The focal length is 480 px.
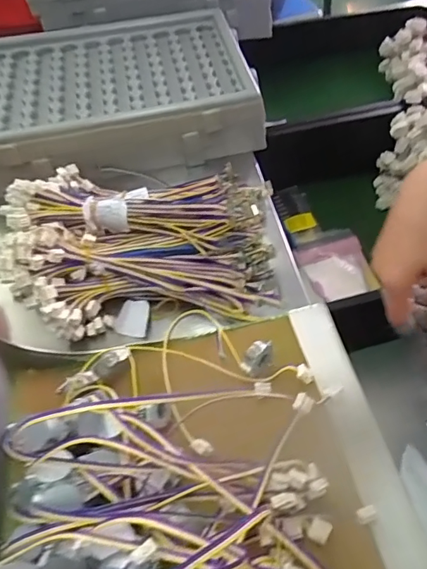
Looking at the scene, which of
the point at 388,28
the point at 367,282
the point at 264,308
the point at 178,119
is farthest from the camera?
the point at 388,28

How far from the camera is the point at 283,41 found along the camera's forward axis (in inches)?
49.17

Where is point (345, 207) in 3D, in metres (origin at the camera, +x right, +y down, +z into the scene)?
(0.287, -0.167, 1.022)

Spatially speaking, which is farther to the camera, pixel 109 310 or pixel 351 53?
pixel 351 53

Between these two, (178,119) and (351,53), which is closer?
(178,119)

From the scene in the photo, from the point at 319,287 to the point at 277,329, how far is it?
40.0cm

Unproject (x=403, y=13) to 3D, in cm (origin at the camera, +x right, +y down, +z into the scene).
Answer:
(50.5, -71.7, 123.2)

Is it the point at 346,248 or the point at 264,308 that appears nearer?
the point at 264,308

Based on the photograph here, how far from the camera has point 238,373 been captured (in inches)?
15.53

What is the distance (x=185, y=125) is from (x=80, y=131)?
131mm

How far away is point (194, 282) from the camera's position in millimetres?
522

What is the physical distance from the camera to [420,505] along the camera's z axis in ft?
1.15

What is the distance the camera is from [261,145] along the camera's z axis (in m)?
0.69

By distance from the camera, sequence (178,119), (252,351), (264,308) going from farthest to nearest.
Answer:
(178,119), (264,308), (252,351)

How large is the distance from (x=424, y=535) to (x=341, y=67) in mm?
1166

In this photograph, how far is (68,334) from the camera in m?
0.50

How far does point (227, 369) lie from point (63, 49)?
2.116ft

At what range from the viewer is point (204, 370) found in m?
0.41

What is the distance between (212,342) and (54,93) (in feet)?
1.62

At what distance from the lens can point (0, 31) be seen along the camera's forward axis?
3.517 feet

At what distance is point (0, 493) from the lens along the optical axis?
35.0 centimetres

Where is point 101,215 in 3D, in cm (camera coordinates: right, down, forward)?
(-11.9, -7.5, 54.8)

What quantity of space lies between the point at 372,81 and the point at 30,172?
91.1 cm
